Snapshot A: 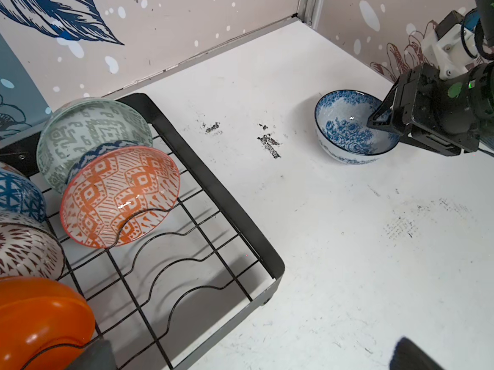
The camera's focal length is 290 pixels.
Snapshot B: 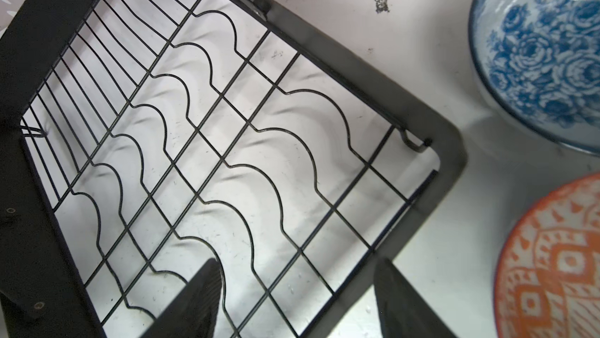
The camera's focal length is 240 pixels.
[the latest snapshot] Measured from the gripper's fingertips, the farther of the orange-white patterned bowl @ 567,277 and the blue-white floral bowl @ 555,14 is the blue-white floral bowl.
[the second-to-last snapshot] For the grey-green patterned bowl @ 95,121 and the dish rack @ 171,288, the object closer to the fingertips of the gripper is the dish rack.
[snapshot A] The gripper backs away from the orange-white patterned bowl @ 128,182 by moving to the right.
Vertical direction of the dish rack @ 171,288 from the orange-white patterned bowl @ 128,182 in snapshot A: down
